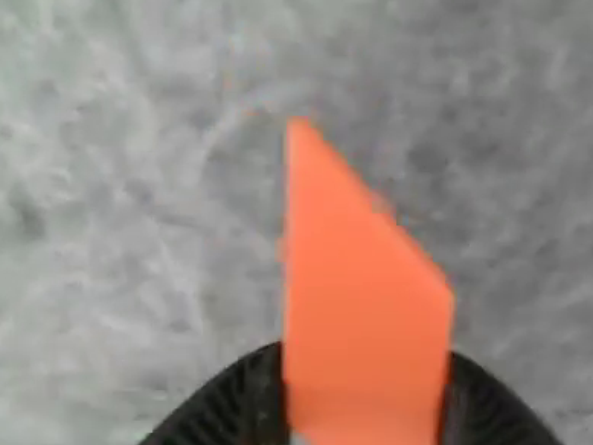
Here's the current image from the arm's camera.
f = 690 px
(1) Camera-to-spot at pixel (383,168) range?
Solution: Around 5.2 inches.
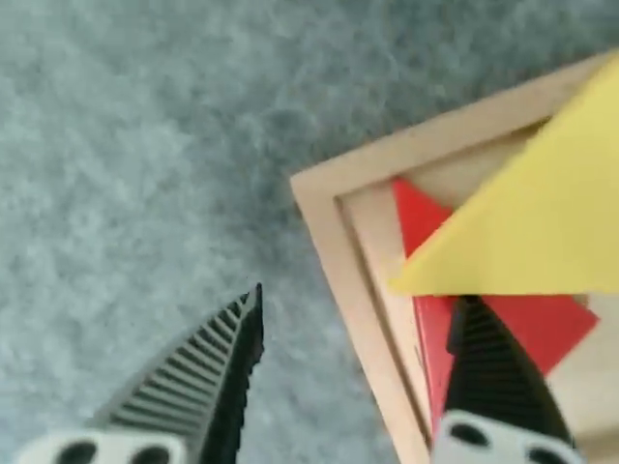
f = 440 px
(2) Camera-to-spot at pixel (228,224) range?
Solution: Around 5.2 inches.
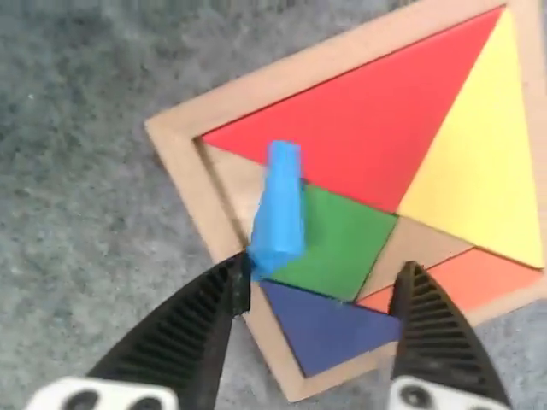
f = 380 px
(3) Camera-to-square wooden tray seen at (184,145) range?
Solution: Around 4.6 inches.
